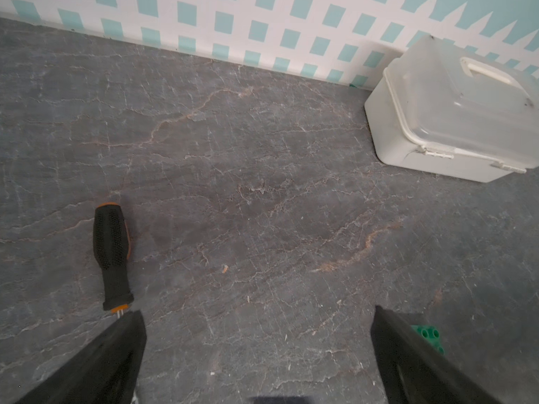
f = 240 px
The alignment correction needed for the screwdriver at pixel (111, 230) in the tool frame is 135mm left and 41mm down.
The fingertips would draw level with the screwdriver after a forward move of 123mm.
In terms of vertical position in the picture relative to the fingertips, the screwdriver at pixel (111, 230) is further up.
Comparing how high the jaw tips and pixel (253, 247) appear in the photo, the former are lower.
